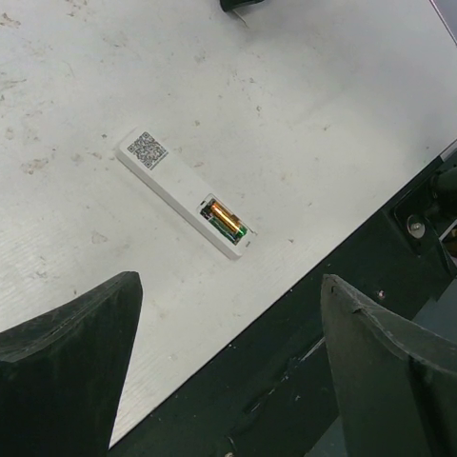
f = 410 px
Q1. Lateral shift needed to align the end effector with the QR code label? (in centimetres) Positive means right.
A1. -8.4

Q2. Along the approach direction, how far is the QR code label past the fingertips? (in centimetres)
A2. 20.9

